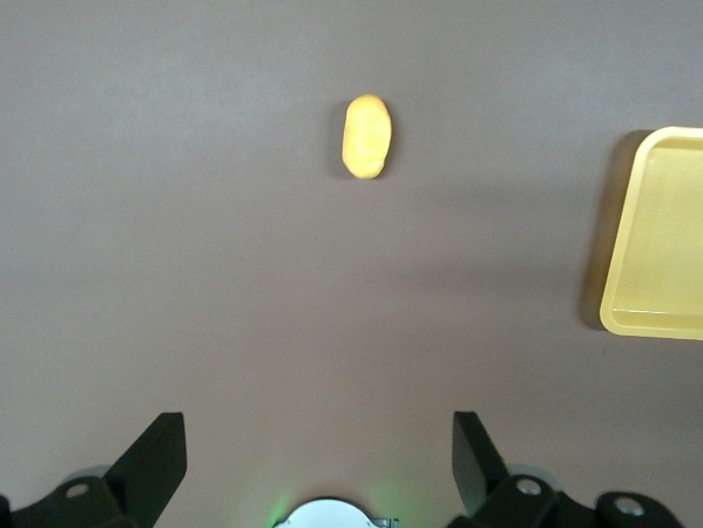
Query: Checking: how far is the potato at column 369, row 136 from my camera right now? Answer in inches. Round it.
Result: 20 inches
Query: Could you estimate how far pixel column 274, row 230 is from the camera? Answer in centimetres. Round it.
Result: 59 centimetres
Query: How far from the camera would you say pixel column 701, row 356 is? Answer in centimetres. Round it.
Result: 61 centimetres
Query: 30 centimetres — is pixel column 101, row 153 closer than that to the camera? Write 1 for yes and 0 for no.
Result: 0
